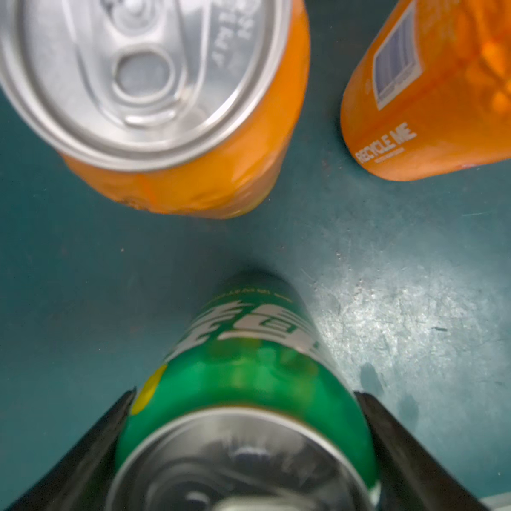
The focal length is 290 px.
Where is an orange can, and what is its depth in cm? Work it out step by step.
Position in the image: (160, 89)
Edge pixels: (16, 109), (300, 109)
Apparent span = 300 - 16 = 284 px
Physical span ≈ 5.3 cm
Distance from the camera = focal length * physical span / apparent span = 290 * 5.3 / 284 = 5.4 cm
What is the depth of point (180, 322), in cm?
17.0
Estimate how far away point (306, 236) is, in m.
0.162
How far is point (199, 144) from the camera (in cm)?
5.1
